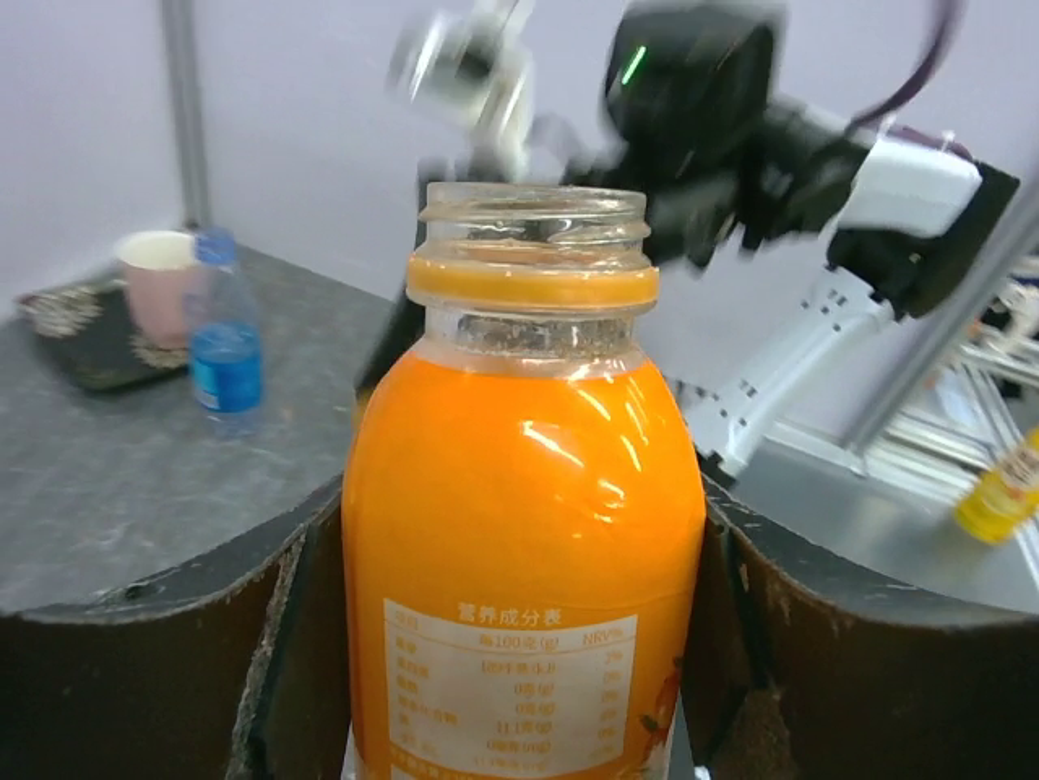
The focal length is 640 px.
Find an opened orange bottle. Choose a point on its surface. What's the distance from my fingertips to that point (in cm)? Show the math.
Where the fingertips would meet: at (522, 471), depth ≈ 14.9 cm
Opened orange bottle: at (528, 407), depth ≈ 9.0 cm
Ahead = object depth − fingertip depth = 9.0 − 14.9 = -5.9 cm
Right of the fingertips ≈ 0.2 cm
Down from the fingertips ≈ -1.6 cm
Total distance = √(ahead² + right² + down²) = √((-5.9)² + 0.2² + (-1.6)²) = 6.1 cm
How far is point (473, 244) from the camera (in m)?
0.094
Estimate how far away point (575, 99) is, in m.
0.733
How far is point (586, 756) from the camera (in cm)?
9.4
